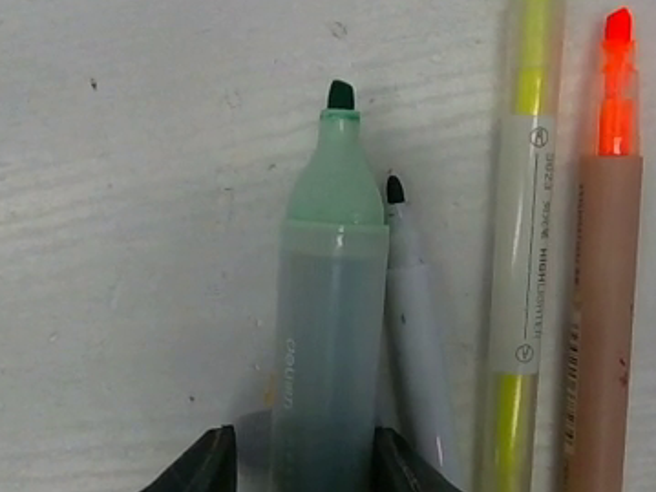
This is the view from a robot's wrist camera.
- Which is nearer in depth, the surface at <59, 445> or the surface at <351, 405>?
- the surface at <351, 405>
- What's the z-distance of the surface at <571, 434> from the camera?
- about 14.0 cm
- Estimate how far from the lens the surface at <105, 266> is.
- about 14.9 cm
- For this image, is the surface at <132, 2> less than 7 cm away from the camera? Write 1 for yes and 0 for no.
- 0
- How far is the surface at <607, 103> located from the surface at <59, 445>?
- about 13.1 cm
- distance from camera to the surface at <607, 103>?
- about 13.5 cm
